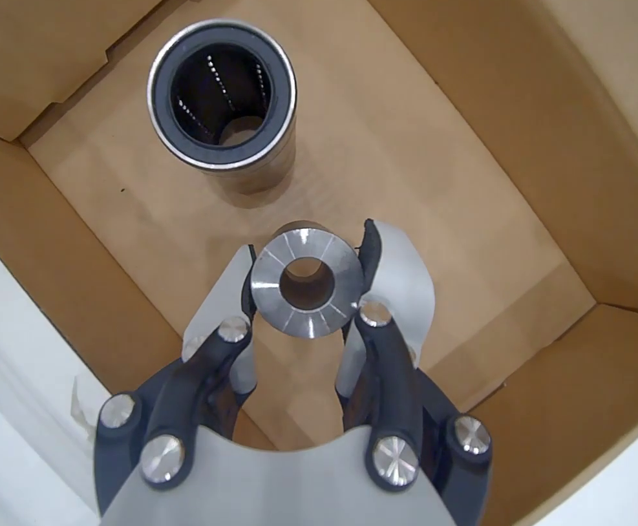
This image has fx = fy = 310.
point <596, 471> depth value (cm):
12.1
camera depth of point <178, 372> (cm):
7.4
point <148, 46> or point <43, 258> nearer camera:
point <43, 258>
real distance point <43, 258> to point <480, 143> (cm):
21.1
